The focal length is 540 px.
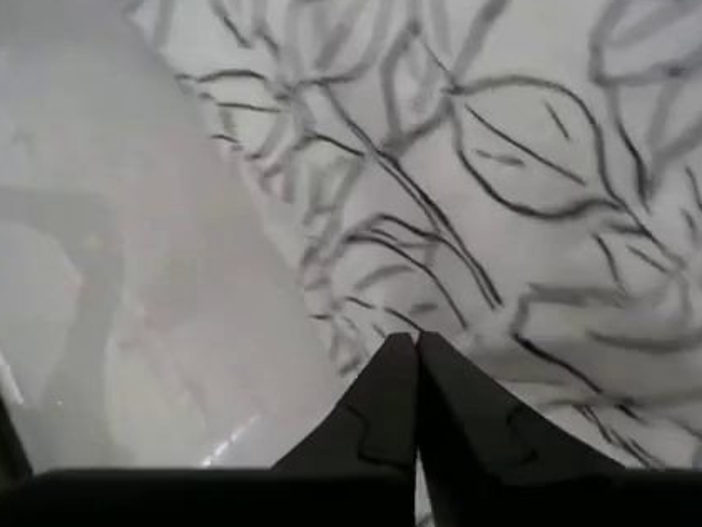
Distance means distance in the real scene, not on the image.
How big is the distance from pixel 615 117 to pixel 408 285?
2.35 inches

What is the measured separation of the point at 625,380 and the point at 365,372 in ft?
0.215

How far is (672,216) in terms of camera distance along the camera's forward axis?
0.112 m

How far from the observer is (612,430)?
0.115 meters

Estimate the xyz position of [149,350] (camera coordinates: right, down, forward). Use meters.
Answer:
(-0.066, 0.029, 0.178)

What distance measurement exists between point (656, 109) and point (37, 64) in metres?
0.217

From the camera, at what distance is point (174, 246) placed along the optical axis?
173 millimetres

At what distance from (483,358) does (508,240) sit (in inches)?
1.14

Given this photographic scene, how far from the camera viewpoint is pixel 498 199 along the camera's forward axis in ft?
0.426

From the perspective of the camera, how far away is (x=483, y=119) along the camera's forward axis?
0.432 feet

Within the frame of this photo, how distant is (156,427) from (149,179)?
0.264 feet

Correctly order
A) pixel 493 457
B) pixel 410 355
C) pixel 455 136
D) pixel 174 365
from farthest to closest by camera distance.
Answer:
pixel 174 365
pixel 455 136
pixel 410 355
pixel 493 457

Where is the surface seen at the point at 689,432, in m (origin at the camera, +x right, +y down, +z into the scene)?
(0.070, 0.035, 0.108)

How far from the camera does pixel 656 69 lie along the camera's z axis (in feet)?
0.380

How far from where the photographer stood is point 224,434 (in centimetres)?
16.1

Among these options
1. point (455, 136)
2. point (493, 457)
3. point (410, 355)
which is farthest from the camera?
point (455, 136)

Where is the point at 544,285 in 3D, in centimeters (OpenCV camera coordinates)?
(4.4, 0.5, 12.3)

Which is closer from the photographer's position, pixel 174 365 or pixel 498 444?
pixel 498 444

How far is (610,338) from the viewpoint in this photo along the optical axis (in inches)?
4.56

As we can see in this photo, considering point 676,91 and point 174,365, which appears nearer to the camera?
point 676,91

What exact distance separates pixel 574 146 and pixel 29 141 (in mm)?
200

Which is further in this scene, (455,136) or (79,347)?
(79,347)

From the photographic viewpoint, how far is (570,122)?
123mm
